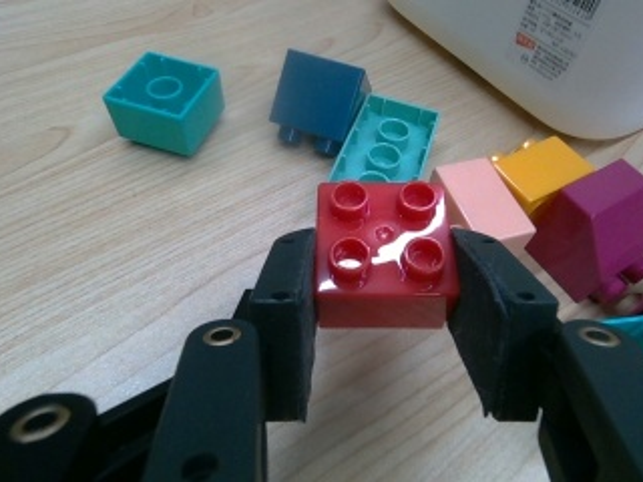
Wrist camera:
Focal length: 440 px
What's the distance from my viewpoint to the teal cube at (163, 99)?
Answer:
The teal cube at (163, 99) sits about 164 mm away.
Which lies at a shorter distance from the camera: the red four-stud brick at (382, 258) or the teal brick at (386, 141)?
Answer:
Closer: the red four-stud brick
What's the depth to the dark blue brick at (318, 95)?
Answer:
168 mm, roughly.
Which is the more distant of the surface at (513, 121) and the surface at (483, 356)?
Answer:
The surface at (513, 121) is further away.
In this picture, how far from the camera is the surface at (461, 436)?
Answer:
Roughly 122 mm.
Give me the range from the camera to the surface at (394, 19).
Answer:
Maybe 246 mm.
